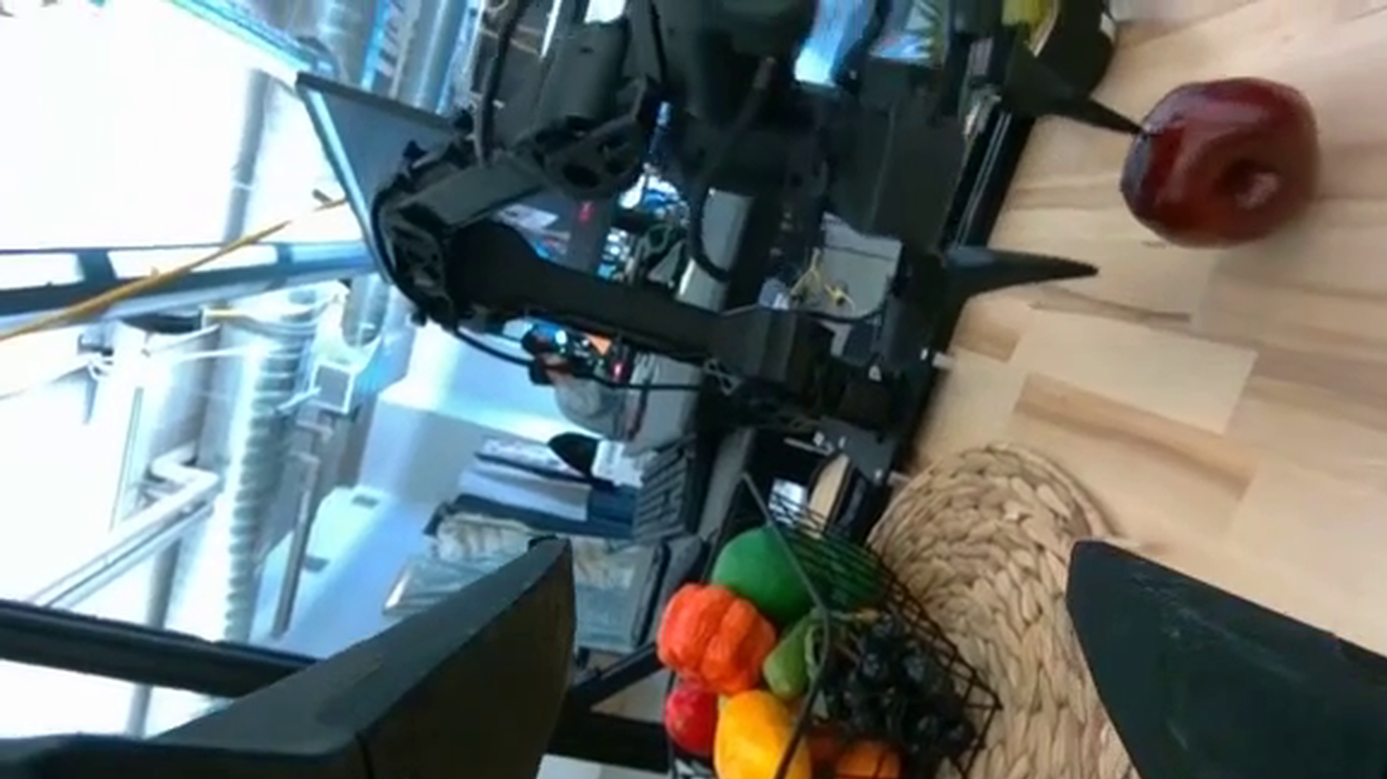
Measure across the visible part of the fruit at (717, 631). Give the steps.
Physical size ≈ 5.9 cm
Edge pixels: (694, 680), (734, 596)
Size in the image = √((734 - 694)² + (680 - 596)²) = 93 px
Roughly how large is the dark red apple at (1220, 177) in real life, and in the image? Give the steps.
Physical size ≈ 7.0 cm
Edge pixels: (1220, 80), (1220, 245)
Size in the image = 245 - 80 = 165 px
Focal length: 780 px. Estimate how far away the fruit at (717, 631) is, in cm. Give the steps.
Distance = focal length × physical size / size in the image = 780 × 5.9 / 93 = 49.5 cm
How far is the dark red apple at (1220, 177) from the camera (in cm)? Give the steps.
Distance = focal length × physical size / size in the image = 780 × 7.0 / 165 = 33.1 cm
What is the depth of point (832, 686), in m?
0.422
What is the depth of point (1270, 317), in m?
0.357
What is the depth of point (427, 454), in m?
5.121
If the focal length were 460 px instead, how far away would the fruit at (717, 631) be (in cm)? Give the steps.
Distance = focal length × physical size / size in the image = 460 × 5.9 / 93 = 29.2 cm
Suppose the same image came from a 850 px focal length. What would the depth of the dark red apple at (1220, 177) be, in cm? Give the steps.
Distance = focal length × physical size / size in the image = 850 × 7.0 / 165 = 36.1 cm
